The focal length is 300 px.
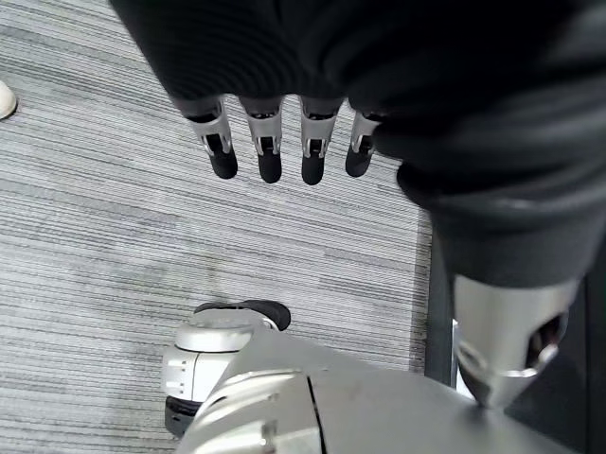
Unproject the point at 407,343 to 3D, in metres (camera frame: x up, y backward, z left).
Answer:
(-0.233, -0.697, -0.227)

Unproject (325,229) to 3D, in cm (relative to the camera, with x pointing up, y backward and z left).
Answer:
(3.5, -67.8, -3.3)

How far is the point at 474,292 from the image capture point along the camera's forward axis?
65 millimetres

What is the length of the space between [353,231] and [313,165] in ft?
1.75

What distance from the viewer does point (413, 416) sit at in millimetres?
80

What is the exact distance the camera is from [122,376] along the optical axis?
20.50 inches

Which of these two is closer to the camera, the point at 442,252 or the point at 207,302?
the point at 442,252

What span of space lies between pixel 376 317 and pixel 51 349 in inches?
24.32

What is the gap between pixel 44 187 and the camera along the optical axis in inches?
20.95

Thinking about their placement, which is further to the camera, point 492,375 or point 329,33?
point 492,375

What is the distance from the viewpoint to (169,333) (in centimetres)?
55.4

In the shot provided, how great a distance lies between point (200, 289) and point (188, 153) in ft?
0.93

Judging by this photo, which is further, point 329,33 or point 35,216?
point 35,216

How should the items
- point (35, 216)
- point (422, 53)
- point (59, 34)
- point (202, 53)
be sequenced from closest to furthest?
point (422, 53)
point (202, 53)
point (35, 216)
point (59, 34)

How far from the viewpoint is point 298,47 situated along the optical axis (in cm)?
6.5

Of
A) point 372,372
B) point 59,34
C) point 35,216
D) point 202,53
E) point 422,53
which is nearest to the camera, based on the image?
point 422,53

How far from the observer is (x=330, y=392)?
0.09 meters

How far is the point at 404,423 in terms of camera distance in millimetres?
76

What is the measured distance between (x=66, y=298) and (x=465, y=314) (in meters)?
0.65

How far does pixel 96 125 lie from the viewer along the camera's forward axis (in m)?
0.57

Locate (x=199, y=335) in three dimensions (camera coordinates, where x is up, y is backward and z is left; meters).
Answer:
(-0.074, -0.241, 0.091)

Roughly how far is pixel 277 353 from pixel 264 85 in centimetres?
11.3

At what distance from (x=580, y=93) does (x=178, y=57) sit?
8.2 cm
